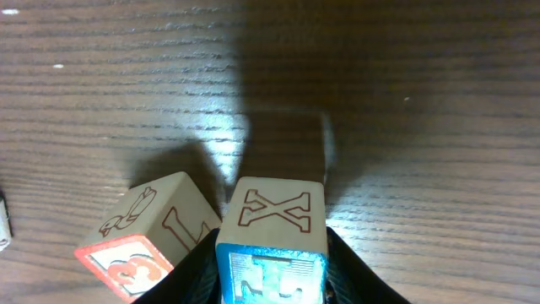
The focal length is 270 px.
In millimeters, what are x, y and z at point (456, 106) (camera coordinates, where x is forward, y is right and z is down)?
(75, 52, -12)

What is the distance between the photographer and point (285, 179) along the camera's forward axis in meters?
0.096

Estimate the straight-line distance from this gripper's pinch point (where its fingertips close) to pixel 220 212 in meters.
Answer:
0.025

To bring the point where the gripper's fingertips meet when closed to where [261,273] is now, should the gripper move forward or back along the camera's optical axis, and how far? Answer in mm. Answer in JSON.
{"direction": "back", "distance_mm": 19}

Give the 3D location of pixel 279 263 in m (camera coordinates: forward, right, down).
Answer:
(0.073, 0.003, 0.030)

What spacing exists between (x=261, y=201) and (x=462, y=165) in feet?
0.209

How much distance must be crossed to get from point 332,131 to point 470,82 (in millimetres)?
38

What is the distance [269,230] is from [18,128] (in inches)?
3.98

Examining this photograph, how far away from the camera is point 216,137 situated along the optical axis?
0.092 metres

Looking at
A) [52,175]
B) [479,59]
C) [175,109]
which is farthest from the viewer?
[52,175]

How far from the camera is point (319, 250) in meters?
0.072

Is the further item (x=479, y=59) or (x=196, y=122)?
(x=196, y=122)

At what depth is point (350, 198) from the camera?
9.6 centimetres

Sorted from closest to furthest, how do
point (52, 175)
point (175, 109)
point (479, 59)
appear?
1. point (479, 59)
2. point (175, 109)
3. point (52, 175)

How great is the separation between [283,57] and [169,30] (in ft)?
0.107

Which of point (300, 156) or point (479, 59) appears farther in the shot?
point (300, 156)

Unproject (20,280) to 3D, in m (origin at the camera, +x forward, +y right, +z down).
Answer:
(0.159, -0.145, 0.076)

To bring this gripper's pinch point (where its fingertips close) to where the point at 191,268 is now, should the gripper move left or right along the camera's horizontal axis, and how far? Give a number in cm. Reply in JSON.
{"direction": "left", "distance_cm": 1.8}

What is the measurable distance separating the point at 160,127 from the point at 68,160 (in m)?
0.045

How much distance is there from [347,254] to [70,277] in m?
0.156

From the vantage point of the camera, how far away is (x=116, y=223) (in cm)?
8.6

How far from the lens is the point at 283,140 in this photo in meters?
0.088

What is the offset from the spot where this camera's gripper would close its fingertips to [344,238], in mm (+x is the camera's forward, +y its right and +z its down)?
(11, 30, -1)

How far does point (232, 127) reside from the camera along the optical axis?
8.9cm

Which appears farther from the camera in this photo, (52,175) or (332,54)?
(52,175)

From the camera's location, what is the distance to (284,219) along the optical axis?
3.18 inches

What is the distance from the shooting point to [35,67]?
87 mm
